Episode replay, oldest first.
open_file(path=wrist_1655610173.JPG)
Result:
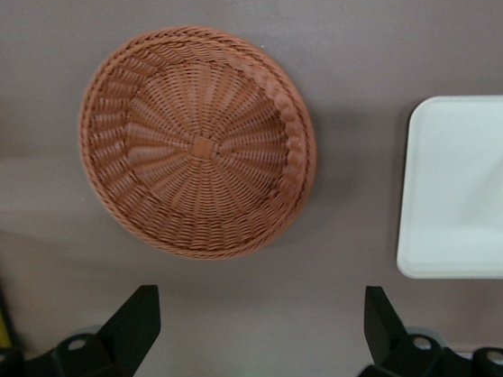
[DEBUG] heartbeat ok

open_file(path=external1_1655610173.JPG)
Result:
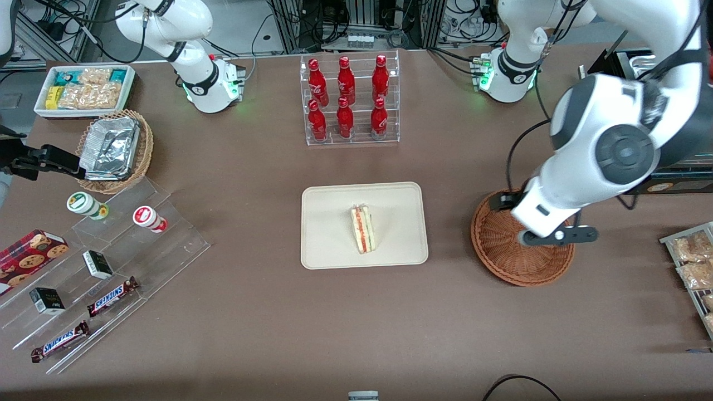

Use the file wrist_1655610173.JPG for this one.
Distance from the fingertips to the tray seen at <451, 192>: 40.1 centimetres.
